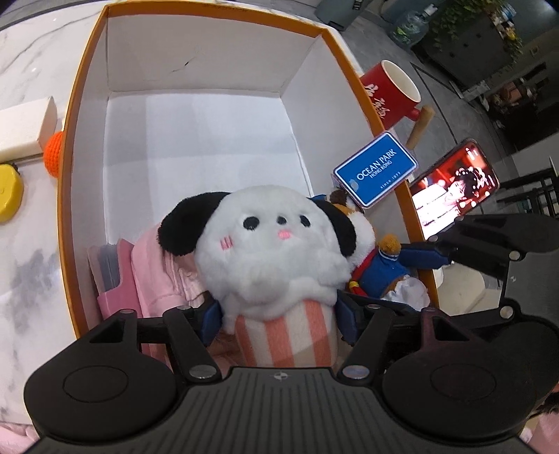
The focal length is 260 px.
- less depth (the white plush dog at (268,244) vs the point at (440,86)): white plush dog at (268,244)
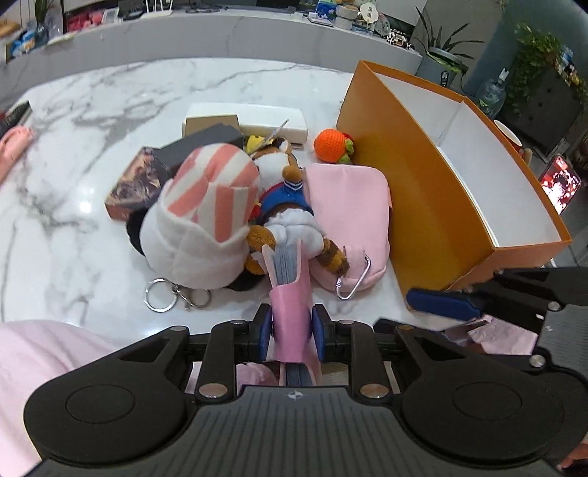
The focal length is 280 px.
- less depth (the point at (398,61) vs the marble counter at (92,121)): marble counter at (92,121)
